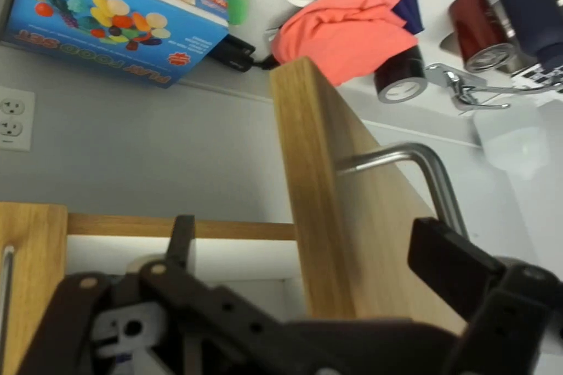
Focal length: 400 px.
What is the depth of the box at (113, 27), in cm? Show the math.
Actual span ≈ 29.1 cm
Edge pixels: (3, 8), (215, 45)
Span in the image = √((215 - 3)² + (45 - 8)²) = 215 px
Distance = focal length × actual span / span in the image = 400 × 29.1 / 215 = 54.1 cm
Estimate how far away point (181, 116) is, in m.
0.829
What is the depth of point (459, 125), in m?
1.355
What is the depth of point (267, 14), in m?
0.806
